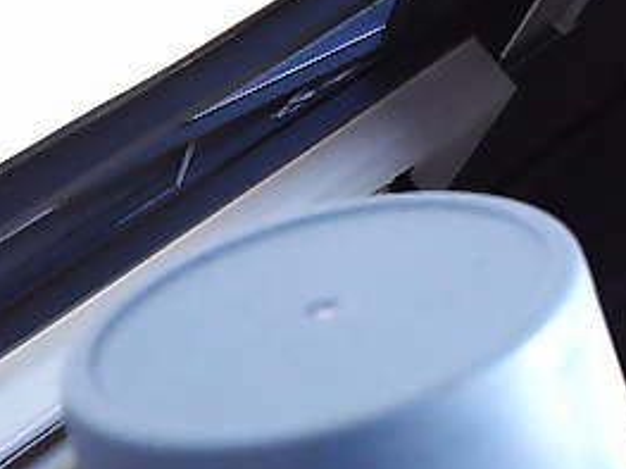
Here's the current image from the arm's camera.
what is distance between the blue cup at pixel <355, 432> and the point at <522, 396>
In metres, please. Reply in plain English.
The segment joining the blue cup at pixel <355, 432> and the point at <522, 396> has a length of 0.016 meters.

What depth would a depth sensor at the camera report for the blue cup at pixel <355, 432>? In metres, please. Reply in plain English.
The blue cup at pixel <355, 432> sits 0.091 meters from the camera.

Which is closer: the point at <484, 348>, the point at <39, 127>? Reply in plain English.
Comparing how far the point at <484, 348> and the point at <39, 127> are from the camera, the nearer is the point at <484, 348>.

